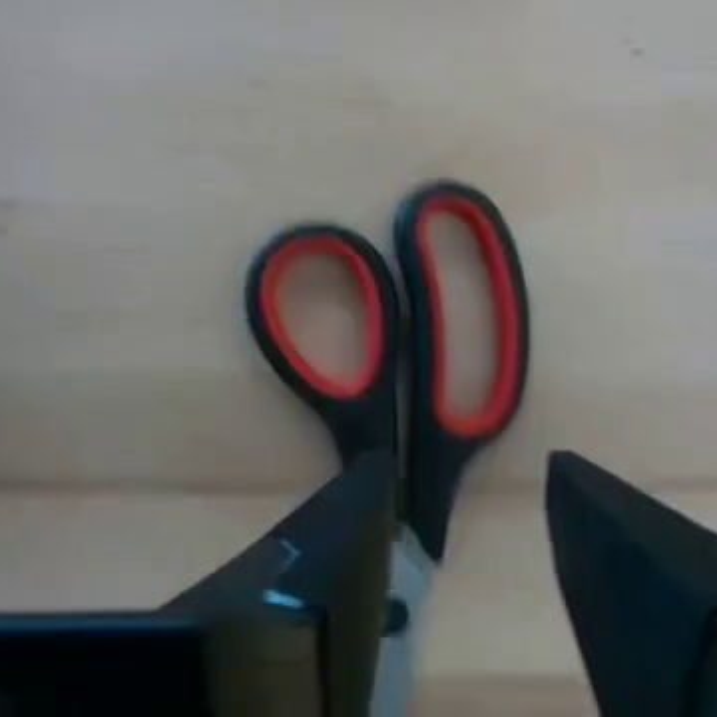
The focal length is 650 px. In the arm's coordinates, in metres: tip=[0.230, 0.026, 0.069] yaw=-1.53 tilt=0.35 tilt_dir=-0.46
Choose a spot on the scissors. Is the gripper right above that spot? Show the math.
Scissors: pixel (395, 339)
Where the gripper would land: (410, 426)
Error right in the image ≈ -0.004 m
Error up in the image ≈ 0.022 m
Image right, in the arm's axes = (cos(yaw), sin(yaw)) = (cos(-1.53), sin(-1.53)) = (0.041, -0.999)
Image up, in the arm's axes = (-sin(yaw), cos(yaw)) = (0.999, 0.041)
Move = error right * image right + error up * image up = -0.004 * (0.041, -0.999) + 0.022 * (0.999, 0.041) = (0.022, 0.005) m
Goal = tip + move = (0.230, 0.026) + (0.022, 0.005) = (0.252, 0.031) m
Distance to move = sqrt(0.022^2 + 0.005^2) = 0.023 m
Lined up (within 0.02 m)? 0.023 >= 0.02, so no
